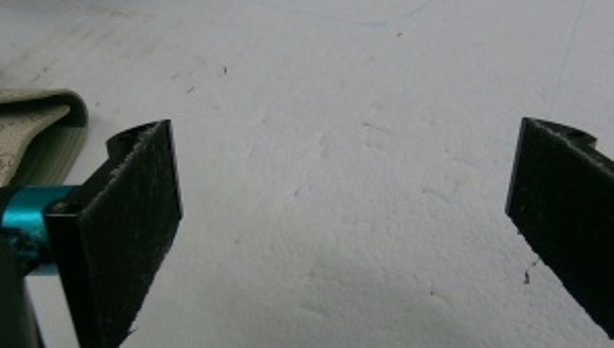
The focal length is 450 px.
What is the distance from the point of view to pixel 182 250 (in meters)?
0.153

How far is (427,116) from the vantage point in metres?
0.183

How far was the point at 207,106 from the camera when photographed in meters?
0.199

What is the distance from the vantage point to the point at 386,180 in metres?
0.164

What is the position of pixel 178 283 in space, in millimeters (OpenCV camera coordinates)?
(-41, 35, 144)

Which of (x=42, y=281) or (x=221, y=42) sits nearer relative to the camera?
(x=42, y=281)

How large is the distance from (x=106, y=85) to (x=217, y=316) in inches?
5.35

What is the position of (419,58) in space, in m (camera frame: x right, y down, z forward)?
(0.052, -0.053, 0.207)

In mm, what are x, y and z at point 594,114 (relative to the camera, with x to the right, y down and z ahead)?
(114, -24, 176)

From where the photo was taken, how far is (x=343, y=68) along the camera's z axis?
20.6cm

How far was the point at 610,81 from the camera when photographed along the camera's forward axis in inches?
7.36

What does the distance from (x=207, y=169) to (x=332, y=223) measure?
0.055 meters

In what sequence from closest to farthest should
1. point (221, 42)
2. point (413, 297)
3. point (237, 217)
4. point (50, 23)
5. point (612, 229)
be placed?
1. point (612, 229)
2. point (413, 297)
3. point (237, 217)
4. point (221, 42)
5. point (50, 23)

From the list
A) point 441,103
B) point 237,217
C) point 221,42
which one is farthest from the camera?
point 221,42

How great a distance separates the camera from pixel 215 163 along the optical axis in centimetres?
17.6

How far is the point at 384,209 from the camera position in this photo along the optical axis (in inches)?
6.13

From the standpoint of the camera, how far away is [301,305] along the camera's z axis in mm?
136

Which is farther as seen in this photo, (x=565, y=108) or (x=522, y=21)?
(x=522, y=21)

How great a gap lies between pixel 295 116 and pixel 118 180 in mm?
116

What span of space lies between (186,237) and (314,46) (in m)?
0.116

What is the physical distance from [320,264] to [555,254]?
0.071 metres

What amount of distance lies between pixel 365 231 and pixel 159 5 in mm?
191

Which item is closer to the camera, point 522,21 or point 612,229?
point 612,229
